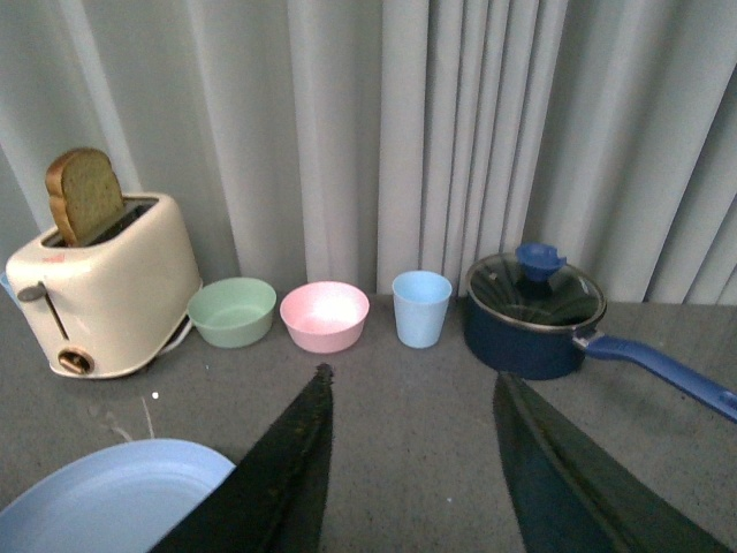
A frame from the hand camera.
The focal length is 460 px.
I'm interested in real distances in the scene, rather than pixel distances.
> For the log: distance between pixel (435,510) and pixel (568,75)? A rough figure will do.
roughly 50 centimeters
> So how far away from us is pixel (568,75) in this picture? A rough figure will do.
roughly 54 centimeters
> What's the camera's distance to pixel (435,510)? A rough figure will do.
roughly 40 centimeters
> Pixel (141,269) — depth? A rough figure will do.
roughly 53 centimeters
